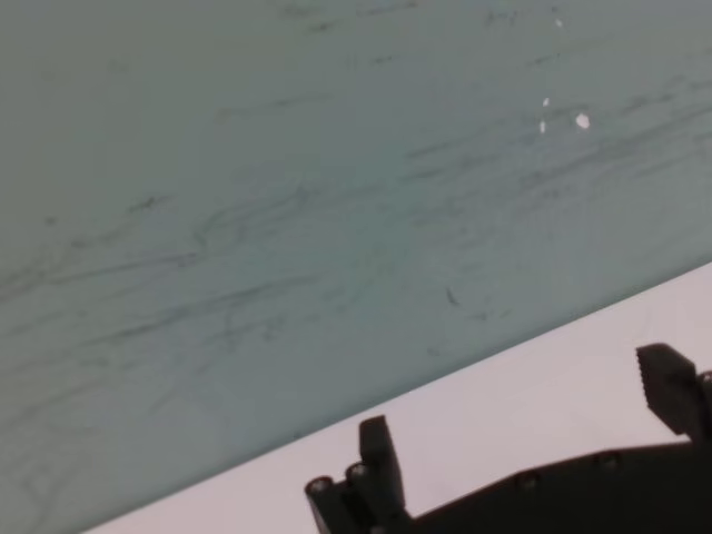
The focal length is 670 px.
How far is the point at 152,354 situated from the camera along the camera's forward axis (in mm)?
364

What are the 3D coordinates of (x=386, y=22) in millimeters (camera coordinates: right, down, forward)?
(11, -132, 347)

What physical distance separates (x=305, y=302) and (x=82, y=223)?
12.3cm

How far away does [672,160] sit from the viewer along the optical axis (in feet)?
1.403

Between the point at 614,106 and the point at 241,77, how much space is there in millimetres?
221

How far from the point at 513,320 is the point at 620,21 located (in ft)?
0.611

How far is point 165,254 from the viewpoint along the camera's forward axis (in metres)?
0.349

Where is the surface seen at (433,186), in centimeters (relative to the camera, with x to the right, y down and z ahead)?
(4.0, -5.3, 38.3)

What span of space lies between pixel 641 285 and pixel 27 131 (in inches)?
14.78

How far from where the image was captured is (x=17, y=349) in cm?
34.2

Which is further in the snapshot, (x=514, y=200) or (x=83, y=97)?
(x=514, y=200)

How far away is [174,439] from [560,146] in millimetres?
283

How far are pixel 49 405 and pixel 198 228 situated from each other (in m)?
0.123

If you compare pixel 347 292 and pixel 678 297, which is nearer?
pixel 347 292

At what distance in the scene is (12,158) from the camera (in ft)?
1.028

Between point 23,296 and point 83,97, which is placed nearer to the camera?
point 83,97

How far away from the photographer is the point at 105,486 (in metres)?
0.380

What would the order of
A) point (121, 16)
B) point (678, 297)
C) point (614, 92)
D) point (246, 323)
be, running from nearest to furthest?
point (121, 16) < point (246, 323) < point (614, 92) < point (678, 297)

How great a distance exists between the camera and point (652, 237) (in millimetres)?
442

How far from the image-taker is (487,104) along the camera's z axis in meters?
0.378

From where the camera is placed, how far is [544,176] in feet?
1.322

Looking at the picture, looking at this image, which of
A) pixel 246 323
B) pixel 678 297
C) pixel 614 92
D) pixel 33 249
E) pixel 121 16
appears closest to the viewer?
pixel 121 16

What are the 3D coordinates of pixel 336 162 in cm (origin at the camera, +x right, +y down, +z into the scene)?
(-1.5, -6.3, 36.2)
